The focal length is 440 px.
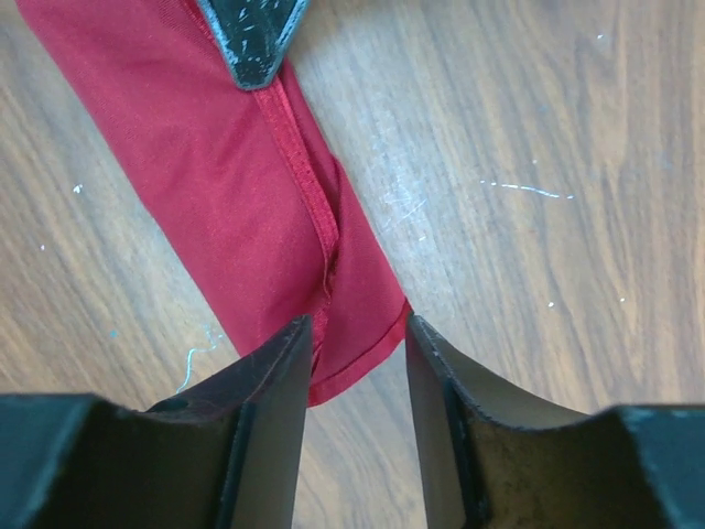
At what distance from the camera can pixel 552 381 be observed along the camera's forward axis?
0.743 feet

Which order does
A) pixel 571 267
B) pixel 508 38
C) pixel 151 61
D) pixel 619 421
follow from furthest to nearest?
1. pixel 571 267
2. pixel 508 38
3. pixel 151 61
4. pixel 619 421

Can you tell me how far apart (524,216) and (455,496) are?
6.03 inches

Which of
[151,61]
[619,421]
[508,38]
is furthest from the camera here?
[508,38]

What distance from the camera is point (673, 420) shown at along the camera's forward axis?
33 mm

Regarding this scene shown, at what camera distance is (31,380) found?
20.0cm

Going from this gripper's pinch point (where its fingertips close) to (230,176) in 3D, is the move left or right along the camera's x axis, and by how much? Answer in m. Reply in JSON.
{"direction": "left", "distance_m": 0.049}

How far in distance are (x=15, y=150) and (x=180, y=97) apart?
2.93 inches

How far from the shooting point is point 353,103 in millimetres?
178

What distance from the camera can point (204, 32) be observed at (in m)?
0.153

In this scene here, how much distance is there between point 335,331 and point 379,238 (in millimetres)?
47

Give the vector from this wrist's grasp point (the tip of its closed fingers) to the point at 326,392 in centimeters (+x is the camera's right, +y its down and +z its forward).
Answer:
(-1.3, 3.2, 2.8)

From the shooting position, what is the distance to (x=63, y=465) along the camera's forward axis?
1.25 inches

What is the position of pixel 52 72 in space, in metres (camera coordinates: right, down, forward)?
(-0.119, -0.077, 0.165)

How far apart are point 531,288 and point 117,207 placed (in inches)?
7.51

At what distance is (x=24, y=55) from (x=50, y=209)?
5.9 cm

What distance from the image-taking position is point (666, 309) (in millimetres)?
220

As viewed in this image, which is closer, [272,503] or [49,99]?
[272,503]

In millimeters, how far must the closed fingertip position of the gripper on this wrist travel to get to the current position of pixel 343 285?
29

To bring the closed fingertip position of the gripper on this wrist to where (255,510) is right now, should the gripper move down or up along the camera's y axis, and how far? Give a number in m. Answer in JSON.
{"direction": "down", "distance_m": 0.023}

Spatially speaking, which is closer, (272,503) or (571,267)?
(272,503)

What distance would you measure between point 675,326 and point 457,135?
0.155 m

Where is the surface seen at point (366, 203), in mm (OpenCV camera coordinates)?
(2, -30, 190)

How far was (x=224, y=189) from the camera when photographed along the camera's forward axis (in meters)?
0.167

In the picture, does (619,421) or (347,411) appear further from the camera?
(347,411)

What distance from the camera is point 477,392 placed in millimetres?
83

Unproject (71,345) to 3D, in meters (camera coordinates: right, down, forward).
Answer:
(-0.134, 0.034, 0.197)
